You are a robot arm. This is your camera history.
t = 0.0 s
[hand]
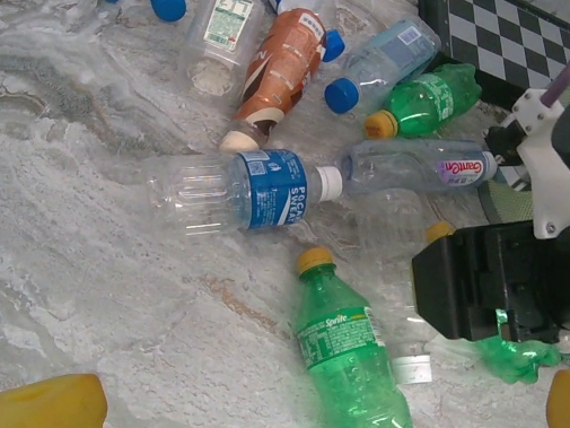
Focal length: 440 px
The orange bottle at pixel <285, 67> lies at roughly 40.4 cm from the camera.
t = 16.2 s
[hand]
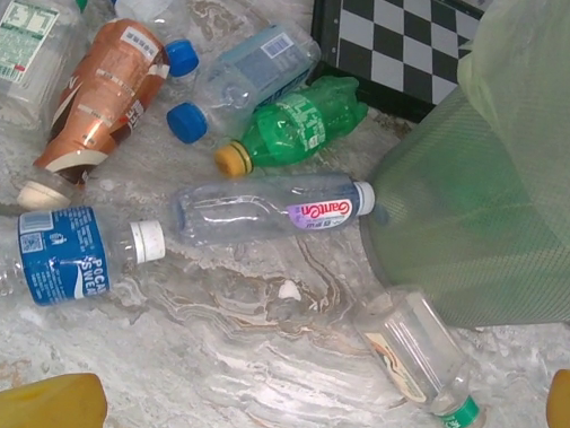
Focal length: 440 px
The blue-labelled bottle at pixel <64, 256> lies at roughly 29.2 cm from the camera.
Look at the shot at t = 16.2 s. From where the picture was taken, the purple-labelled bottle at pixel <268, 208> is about 36.6 cm away.
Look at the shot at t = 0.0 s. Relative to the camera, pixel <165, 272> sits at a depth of 35.1 cm.
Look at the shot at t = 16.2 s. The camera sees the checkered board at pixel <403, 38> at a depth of 50.7 cm.
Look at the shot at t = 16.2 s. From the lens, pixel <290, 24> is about 43.3 cm away.
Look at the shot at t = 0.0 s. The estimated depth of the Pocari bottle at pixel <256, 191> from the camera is 33.7 cm.
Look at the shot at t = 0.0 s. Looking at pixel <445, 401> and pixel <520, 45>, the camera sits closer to pixel <445, 401>.
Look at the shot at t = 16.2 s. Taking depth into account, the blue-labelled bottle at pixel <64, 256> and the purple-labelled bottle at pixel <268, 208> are 15.0 cm apart.
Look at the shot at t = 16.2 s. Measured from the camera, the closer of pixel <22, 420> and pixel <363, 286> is pixel <22, 420>.
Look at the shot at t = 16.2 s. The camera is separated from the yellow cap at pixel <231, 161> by 37.8 cm.
